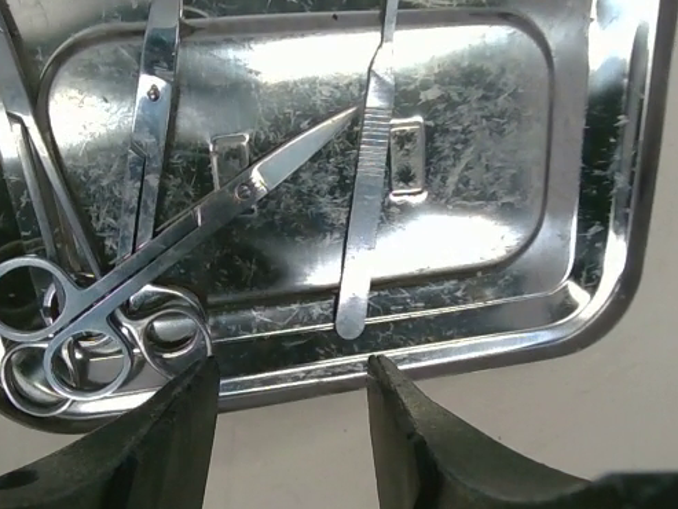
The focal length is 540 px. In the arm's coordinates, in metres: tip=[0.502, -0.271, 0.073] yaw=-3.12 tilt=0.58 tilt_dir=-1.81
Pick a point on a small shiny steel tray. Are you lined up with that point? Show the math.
Small shiny steel tray: pixel (532, 46)
Going straight down, the gripper lands at: (277, 304)
Offset right in the image ≈ 0.089 m
Offset up in the image ≈ 0.090 m
Image right, in the arm's axes = (cos(yaw), sin(yaw)) = (cos(-3.12), sin(-3.12)) = (-1.000, -0.022)
Image up, in the arm's axes = (-sin(yaw), cos(yaw)) = (0.022, -1.000)
Move = offset right × image right + offset up × image up = 0.089 × (-1.000, -0.022) + 0.090 × (0.022, -1.000) = (-0.087, -0.092) m
New position = tip + move = (0.502, -0.271) + (-0.087, -0.092) = (0.415, -0.363) m
Length of the move = √((-0.087)² + (-0.092)²) = 0.127 m
Lined up (within 0.02 m)? 0.127 ≥ 0.02, so no
